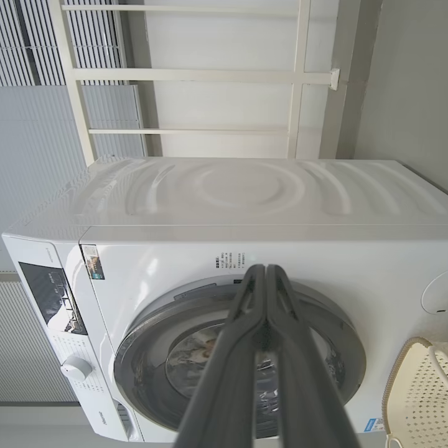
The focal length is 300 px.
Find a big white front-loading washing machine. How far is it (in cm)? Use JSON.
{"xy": [134, 251], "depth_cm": 43.8}
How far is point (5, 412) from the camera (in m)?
2.014
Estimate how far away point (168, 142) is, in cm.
114.3
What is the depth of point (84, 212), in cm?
50.1
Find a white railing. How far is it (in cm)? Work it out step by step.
Location: (75, 75)
Edges: (66, 82), (338, 74)
Span in the image = √((338 - 66)² + (82 - 74)²) = 272 px
True span ≈ 86.3 cm
Distance = focal length · true span / span in the image = 300 · 86.3 / 272 = 95.2 cm
